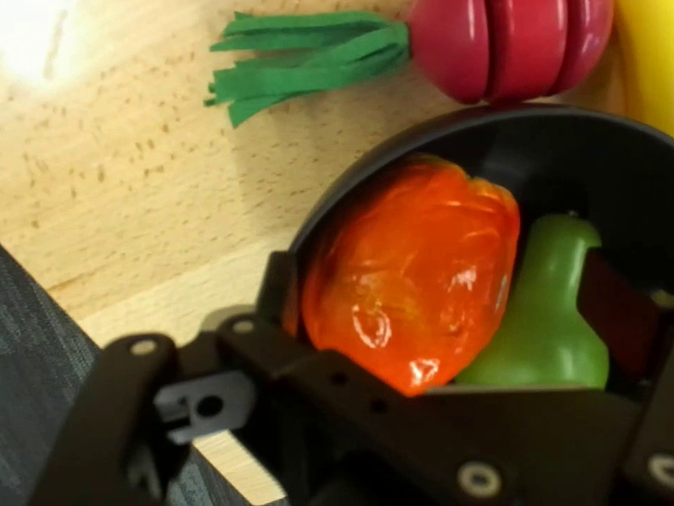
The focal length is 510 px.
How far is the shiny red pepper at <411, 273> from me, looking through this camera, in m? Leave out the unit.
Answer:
0.162
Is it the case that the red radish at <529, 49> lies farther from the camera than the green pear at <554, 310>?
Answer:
No
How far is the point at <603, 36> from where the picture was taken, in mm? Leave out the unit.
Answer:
153
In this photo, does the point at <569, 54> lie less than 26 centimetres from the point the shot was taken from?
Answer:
Yes
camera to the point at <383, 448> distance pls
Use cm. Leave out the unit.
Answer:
7.3
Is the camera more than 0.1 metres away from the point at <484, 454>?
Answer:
No
